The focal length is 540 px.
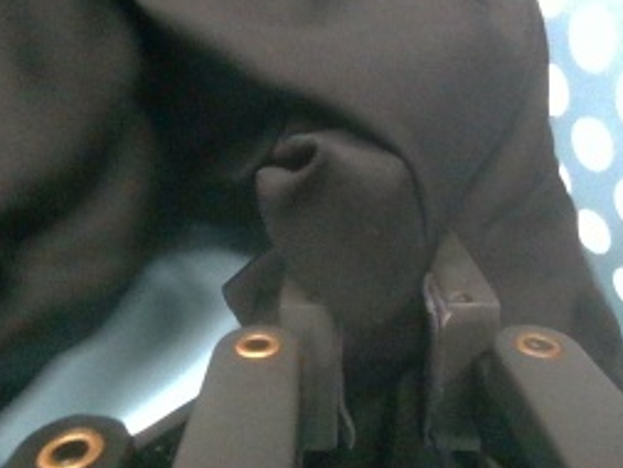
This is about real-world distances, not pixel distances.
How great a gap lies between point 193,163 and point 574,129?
0.405 feet

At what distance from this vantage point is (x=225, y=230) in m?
0.127

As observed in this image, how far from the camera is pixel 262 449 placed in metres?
0.055

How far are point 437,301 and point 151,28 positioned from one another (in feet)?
0.225

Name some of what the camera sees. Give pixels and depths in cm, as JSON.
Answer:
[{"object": "cloth", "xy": [336, 94], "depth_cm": 8.3}]

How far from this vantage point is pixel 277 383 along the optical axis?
6.5cm

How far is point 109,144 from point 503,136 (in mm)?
77

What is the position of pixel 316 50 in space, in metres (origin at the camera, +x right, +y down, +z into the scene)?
(0.001, -0.030, 0.086)

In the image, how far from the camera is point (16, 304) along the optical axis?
10.2 centimetres

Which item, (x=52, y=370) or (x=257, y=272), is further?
(x=52, y=370)

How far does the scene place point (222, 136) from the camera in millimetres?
103

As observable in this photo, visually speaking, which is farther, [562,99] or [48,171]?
[562,99]

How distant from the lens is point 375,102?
8.3cm

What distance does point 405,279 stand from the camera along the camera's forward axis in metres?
0.086

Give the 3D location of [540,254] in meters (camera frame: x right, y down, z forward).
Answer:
(0.046, 0.004, 0.106)

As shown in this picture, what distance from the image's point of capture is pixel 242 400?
6.1 centimetres

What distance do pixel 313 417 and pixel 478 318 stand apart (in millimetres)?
29

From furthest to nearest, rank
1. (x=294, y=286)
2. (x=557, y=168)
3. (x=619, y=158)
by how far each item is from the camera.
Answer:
1. (x=619, y=158)
2. (x=557, y=168)
3. (x=294, y=286)
